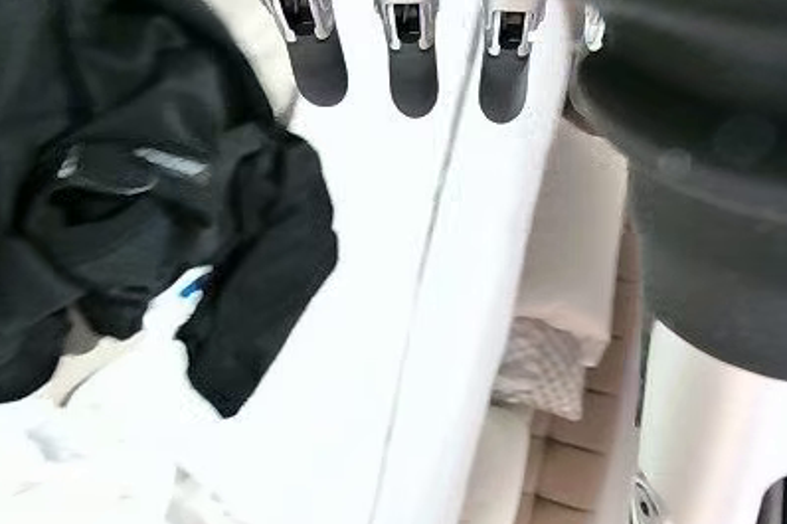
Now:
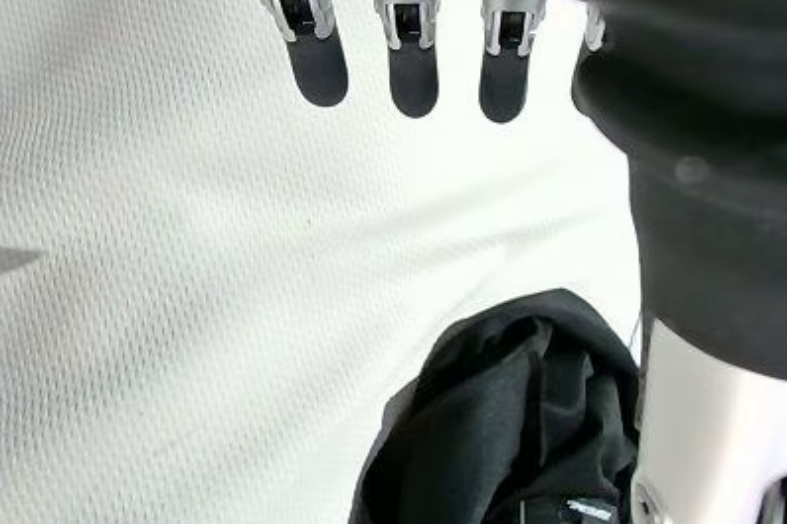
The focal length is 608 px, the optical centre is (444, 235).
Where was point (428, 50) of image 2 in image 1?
on the gripper
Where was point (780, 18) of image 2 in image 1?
on the gripper
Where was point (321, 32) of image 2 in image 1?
on the gripper
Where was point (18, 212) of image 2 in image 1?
out of view
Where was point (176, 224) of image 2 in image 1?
out of view
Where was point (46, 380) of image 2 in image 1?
out of view
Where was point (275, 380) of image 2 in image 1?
out of view
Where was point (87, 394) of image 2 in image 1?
out of view
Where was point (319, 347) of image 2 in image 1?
out of view
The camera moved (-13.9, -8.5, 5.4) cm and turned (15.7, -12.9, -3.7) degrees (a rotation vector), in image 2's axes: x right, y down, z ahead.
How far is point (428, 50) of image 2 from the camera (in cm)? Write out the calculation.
Same point in image 1: it moves with the camera, so can't triangulate
Estimated depth: about 14.9 cm
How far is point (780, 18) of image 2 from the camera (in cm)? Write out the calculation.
Same point in image 1: it moves with the camera, so can't triangulate
Estimated depth: about 4.8 cm
